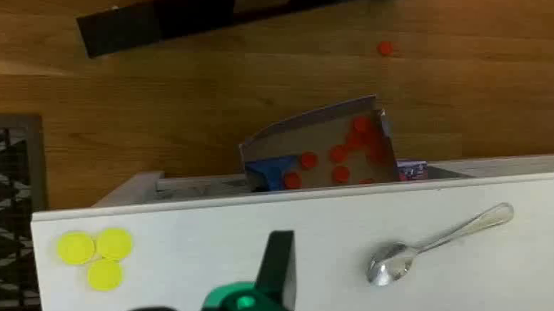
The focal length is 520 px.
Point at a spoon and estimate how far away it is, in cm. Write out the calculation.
Position in the image: (391, 259)
Endpoints: (367, 275), (509, 204)
Apparent size = √((509 − 367)² + (275 − 204)²) = 159 px
Actual size ≈ 18.6 cm
Depth = focal length × actual size ÷ apparent size = 520 × 18.6 ÷ 159 = 60.8 cm
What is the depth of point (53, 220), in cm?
49.8
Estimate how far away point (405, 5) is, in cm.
116.4
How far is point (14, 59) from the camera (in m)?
1.016
